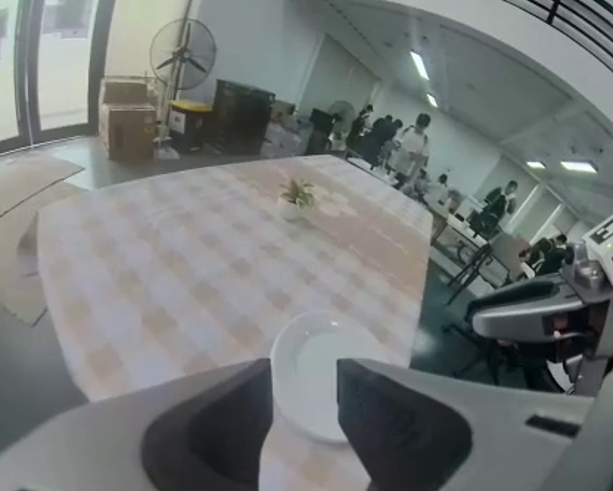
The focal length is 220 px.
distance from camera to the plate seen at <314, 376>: 224 mm
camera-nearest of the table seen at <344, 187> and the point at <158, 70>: The table seen at <344, 187>
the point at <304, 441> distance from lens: 171 mm
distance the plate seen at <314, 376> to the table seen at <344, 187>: 652 mm
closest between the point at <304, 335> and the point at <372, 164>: The point at <304, 335>
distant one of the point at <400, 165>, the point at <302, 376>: The point at <400, 165>
